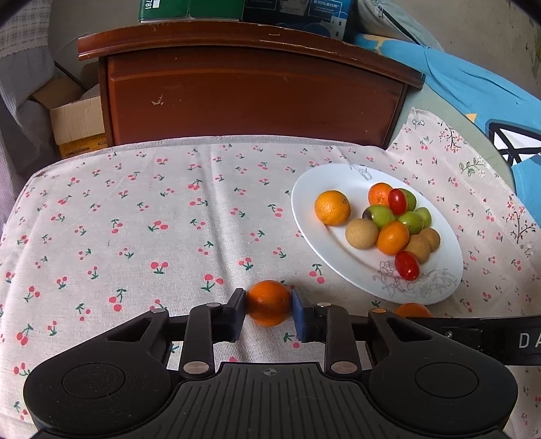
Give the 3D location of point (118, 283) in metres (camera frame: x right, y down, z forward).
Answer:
(-0.112, 0.037, 0.159)

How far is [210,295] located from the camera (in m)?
0.168

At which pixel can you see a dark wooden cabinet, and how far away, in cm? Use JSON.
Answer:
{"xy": [250, 94], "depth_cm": 28.0}

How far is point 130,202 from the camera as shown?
221mm

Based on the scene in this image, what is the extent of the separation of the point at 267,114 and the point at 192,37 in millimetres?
147

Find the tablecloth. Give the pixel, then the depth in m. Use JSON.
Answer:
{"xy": [135, 219], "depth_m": 0.206}

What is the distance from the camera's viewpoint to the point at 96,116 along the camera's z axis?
31.3 centimetres

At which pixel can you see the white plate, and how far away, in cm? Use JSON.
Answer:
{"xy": [309, 216], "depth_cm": 22.7}

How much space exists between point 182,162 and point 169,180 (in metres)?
0.039

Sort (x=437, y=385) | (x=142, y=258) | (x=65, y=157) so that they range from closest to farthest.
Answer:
(x=437, y=385) < (x=142, y=258) < (x=65, y=157)

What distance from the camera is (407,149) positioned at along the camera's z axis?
1.212 ft

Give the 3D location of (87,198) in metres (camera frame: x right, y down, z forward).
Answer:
(-0.192, -0.037, 0.213)

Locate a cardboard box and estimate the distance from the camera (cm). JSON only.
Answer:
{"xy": [75, 125], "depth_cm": 30.5}

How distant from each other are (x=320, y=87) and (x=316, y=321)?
309 mm

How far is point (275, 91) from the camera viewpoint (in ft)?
0.938

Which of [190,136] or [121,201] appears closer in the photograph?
[121,201]

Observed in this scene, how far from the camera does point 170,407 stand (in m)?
0.044

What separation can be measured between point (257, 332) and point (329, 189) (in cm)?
18.0

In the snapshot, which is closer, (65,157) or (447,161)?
(447,161)

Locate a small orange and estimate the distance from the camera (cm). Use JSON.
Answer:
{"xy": [268, 303], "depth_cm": 13.7}

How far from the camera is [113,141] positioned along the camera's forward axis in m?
0.263

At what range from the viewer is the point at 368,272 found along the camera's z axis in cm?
19.2
